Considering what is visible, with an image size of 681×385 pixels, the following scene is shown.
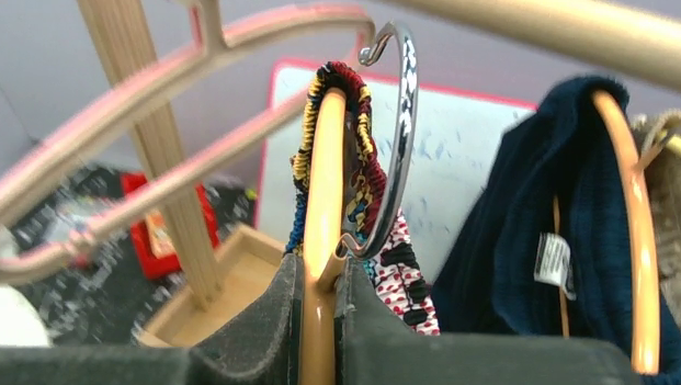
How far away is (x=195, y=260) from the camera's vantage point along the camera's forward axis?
0.637 m

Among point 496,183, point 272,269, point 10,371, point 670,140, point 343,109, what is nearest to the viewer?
point 10,371

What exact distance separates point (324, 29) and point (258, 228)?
1.402 feet

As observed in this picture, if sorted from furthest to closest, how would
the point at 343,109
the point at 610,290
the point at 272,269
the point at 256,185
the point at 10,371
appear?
the point at 256,185
the point at 272,269
the point at 610,290
the point at 343,109
the point at 10,371

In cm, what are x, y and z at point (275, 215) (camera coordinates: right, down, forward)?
(-10.6, 3.8, 78.5)

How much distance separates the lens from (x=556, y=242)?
0.311 metres

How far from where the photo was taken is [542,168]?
35.0cm

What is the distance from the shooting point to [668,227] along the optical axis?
31.4cm

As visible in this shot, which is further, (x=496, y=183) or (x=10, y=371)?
(x=496, y=183)

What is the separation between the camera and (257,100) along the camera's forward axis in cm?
79.2

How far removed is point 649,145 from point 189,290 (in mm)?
594

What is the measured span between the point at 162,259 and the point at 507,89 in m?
0.572

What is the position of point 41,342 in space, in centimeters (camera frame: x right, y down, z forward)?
(-41.5, 20.8, 65.4)

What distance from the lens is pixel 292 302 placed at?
10.1 cm

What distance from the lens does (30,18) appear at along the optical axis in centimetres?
76.2

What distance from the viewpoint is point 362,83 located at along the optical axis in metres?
0.212

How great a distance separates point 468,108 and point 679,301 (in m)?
0.435

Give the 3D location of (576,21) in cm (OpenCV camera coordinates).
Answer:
(10.8, -7.8, 21.7)

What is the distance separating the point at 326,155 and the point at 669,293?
0.841 ft

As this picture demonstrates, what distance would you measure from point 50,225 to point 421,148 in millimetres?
634

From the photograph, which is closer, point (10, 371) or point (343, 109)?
point (10, 371)

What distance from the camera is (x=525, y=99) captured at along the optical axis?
0.674 metres

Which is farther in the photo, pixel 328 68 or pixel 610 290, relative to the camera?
pixel 610 290
